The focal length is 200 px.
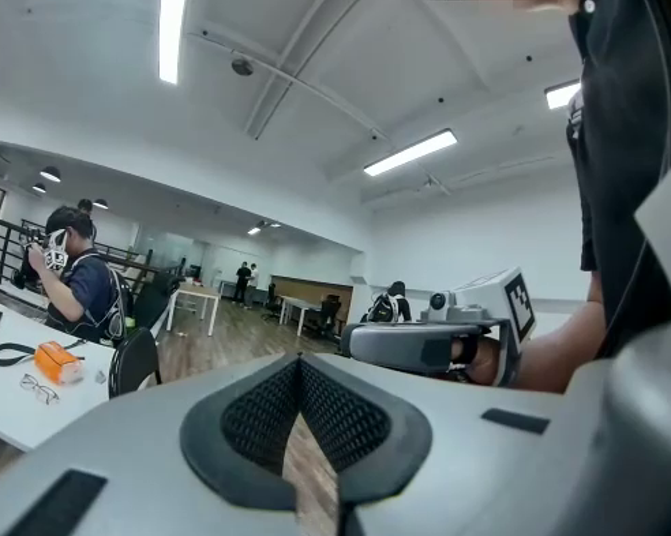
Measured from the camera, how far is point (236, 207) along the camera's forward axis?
8.845ft

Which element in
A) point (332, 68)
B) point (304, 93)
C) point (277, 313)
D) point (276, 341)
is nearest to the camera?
point (332, 68)

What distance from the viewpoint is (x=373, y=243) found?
4.265 m

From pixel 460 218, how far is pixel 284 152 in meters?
3.076

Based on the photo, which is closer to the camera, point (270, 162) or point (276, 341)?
point (270, 162)

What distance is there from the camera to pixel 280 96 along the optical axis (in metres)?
1.972

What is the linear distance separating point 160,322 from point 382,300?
3443mm

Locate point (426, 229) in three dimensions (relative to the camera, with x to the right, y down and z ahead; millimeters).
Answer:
(1560, -630, 3427)

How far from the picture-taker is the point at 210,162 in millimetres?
2407

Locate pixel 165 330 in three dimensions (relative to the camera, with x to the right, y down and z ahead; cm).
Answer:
(-263.1, 106.7, 251.2)

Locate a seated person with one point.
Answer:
[85, 288]

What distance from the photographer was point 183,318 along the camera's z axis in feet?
11.199

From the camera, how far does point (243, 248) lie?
598.2 cm

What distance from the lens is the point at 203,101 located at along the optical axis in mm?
2058

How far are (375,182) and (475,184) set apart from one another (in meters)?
1.695

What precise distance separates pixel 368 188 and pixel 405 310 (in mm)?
2497

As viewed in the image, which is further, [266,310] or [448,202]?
[266,310]

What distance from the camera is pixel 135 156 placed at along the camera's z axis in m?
1.719
